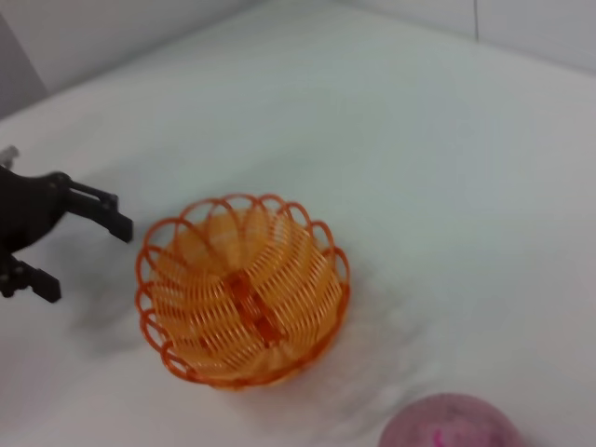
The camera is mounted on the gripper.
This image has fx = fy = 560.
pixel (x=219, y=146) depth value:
55 cm
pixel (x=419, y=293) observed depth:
35 cm
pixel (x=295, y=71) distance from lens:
64 cm
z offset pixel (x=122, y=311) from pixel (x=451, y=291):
6 cm
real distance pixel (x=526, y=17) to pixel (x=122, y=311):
43 cm
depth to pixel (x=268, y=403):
32 cm
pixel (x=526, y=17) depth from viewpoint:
51 cm
